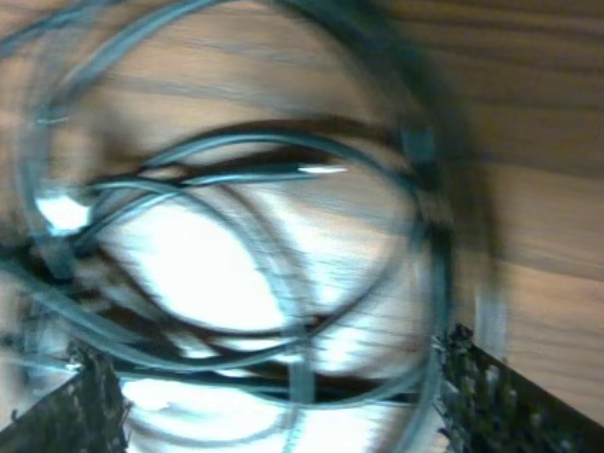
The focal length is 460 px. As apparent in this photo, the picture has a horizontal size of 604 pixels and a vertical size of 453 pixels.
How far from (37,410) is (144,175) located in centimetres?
9.5

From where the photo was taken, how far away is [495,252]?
146 millimetres

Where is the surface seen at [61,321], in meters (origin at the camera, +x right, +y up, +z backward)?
(-0.092, -0.037, -0.172)

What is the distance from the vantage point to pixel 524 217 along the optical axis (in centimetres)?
14.2

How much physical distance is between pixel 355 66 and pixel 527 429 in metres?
0.103

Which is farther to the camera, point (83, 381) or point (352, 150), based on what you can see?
point (352, 150)

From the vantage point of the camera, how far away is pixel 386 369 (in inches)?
6.35

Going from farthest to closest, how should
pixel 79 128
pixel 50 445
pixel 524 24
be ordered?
pixel 79 128 > pixel 524 24 > pixel 50 445

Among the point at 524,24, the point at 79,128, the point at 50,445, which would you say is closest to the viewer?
the point at 50,445

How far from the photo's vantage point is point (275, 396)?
6.69 inches

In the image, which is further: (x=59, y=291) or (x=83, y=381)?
(x=59, y=291)

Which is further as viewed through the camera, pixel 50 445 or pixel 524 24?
pixel 524 24

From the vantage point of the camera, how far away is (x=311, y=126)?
142 mm

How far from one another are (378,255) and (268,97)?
61 millimetres

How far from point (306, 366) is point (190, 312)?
0.151 ft

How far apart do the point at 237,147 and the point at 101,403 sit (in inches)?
3.43

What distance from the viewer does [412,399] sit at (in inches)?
6.44

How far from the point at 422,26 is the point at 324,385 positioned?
4.76 inches

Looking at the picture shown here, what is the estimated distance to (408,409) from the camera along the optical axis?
0.165 meters

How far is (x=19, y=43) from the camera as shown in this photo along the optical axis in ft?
0.477

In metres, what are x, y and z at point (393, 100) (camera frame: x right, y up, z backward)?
(0.027, 0.037, -0.137)

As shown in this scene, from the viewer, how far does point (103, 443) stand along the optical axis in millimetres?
84

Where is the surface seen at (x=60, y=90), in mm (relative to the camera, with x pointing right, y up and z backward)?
(-81, 46, -148)
